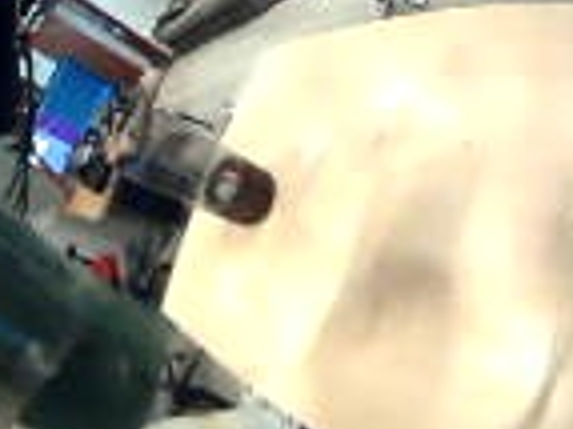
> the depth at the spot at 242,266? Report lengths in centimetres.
58.4 cm.
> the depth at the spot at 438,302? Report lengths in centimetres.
33.2 cm.
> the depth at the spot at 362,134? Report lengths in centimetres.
49.1 cm.
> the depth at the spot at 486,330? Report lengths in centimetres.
28.4 cm.
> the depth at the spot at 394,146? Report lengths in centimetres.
44.2 cm.
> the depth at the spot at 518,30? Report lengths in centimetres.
34.4 cm.
